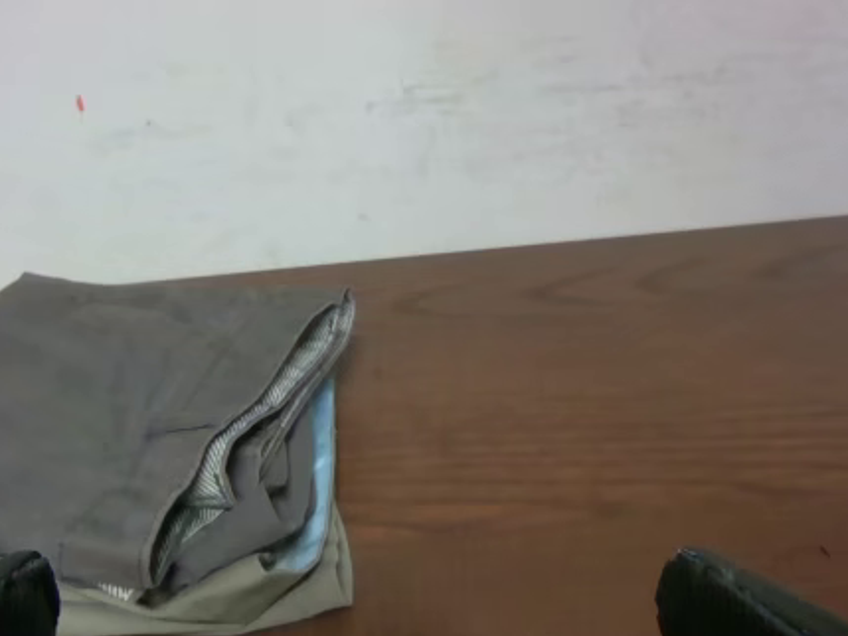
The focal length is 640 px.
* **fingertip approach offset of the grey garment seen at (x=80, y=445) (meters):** 0.180
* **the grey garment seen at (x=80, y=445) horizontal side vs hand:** left
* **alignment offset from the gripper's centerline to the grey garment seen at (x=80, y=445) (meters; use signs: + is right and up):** -0.131, -0.097
